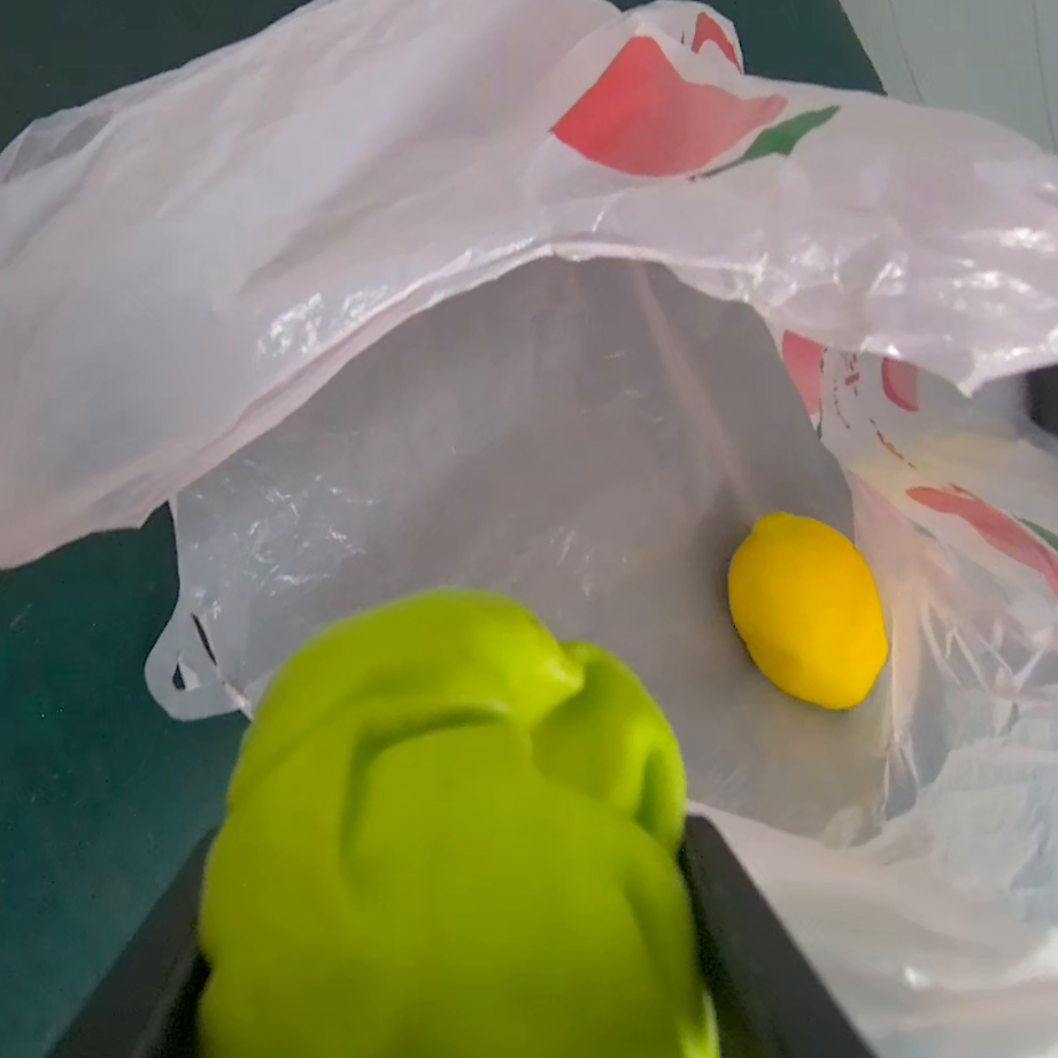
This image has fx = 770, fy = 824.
[INFO] breadth of the lemon: 65 mm
[INFO] which farther the lumpy green fruit vs the lemon: the lemon
